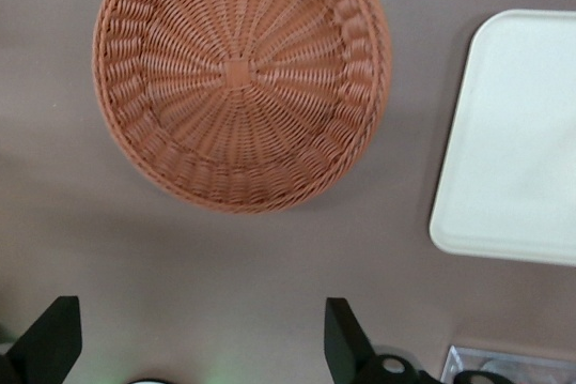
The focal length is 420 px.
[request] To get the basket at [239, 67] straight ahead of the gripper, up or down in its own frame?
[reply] It's up in the gripper's frame.
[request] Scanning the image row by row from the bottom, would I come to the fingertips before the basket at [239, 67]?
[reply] Yes.
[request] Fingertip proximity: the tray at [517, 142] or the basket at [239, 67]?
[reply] It's the basket that's closer.
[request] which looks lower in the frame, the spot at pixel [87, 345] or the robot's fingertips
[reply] In the frame, the spot at pixel [87, 345] appears lower than the robot's fingertips.
